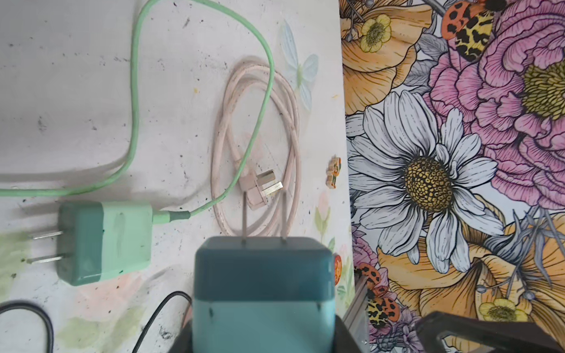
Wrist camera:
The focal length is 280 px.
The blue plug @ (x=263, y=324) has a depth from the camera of 0.075 m.
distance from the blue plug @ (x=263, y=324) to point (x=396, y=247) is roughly 0.601 m
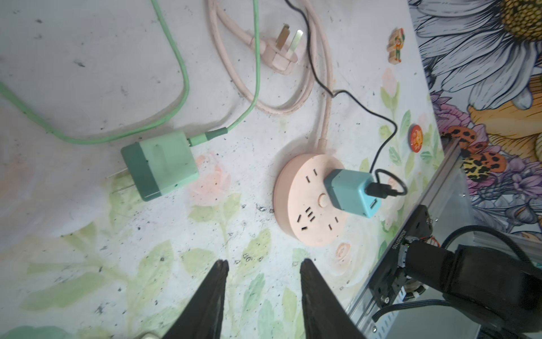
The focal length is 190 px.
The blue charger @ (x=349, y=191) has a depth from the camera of 0.191 m.
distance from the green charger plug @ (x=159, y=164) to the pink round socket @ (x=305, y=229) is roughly 0.155 m
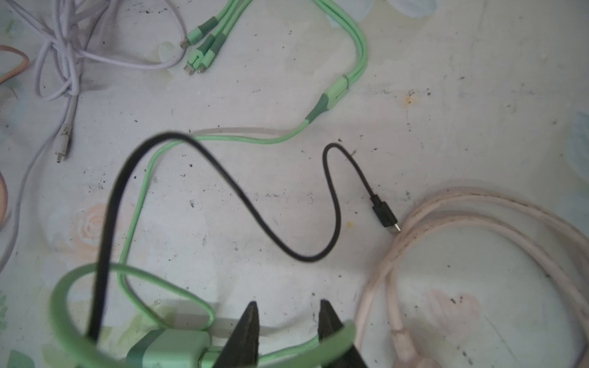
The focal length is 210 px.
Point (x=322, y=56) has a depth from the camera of 0.173 m.
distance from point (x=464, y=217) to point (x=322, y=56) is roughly 0.157 m
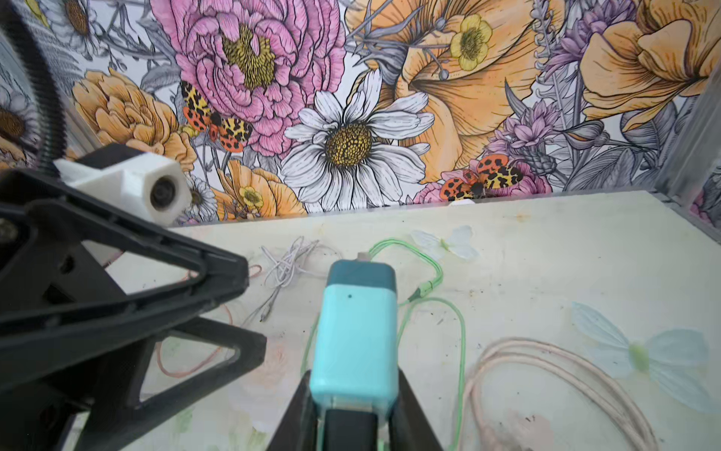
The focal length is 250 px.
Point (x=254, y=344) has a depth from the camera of 0.135 m.
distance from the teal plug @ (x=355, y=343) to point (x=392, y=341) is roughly 0.011 m
